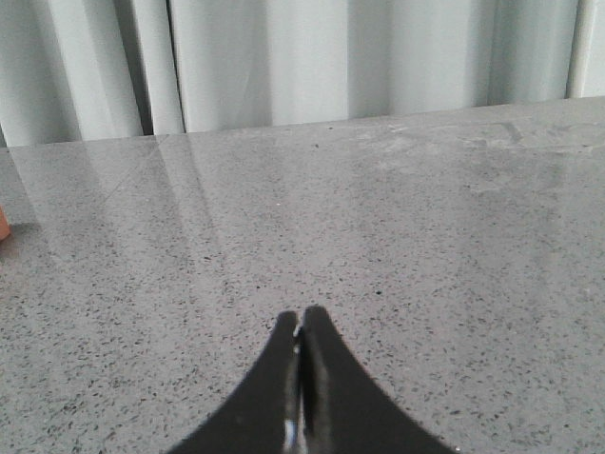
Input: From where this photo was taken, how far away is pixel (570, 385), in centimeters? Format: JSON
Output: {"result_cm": 20.7}
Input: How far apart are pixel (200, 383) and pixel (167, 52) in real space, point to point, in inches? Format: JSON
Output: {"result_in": 19.9}
